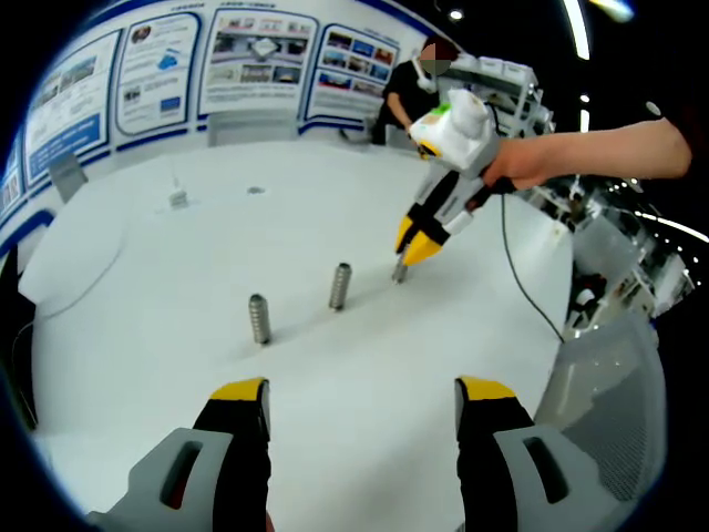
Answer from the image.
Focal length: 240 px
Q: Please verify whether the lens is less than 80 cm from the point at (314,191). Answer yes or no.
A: yes
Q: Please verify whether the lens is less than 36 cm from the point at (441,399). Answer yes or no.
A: yes
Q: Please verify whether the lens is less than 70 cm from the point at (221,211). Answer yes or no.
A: yes
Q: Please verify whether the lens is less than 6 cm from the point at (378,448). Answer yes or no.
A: no
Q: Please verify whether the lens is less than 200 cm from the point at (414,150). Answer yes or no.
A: yes
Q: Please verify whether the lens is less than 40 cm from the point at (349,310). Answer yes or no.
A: yes
